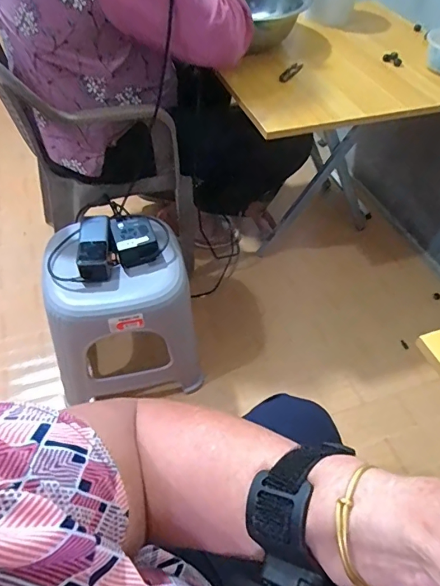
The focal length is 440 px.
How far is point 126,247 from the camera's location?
77.7 centimetres

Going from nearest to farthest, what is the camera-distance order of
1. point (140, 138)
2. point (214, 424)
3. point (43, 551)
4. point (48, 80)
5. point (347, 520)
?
point (43, 551) → point (347, 520) → point (214, 424) → point (48, 80) → point (140, 138)

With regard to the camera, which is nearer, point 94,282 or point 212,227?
point 94,282

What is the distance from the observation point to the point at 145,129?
838 mm

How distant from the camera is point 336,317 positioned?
1.11 m

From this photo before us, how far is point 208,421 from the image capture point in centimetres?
26.9

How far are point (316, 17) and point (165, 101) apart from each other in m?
0.47

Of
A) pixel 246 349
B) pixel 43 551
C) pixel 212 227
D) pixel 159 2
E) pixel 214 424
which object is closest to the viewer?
pixel 43 551

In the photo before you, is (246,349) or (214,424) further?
(246,349)

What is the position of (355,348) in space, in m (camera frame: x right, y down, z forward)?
(0.315, 0.130, 1.032)

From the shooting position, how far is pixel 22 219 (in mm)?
1238

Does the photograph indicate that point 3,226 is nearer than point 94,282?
No

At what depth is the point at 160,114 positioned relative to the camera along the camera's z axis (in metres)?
0.81

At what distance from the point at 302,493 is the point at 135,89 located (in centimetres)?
80.3

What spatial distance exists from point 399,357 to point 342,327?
146 millimetres

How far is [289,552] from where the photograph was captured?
205 mm

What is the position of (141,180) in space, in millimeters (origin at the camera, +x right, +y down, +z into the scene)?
(-161, -232, 913)

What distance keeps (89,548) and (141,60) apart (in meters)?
0.81

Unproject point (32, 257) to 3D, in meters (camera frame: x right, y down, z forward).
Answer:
(-0.494, -0.094, 1.167)

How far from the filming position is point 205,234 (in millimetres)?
1180

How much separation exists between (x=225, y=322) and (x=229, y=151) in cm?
43.4

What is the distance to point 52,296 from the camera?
74.9 centimetres

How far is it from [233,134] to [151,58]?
1.108 feet
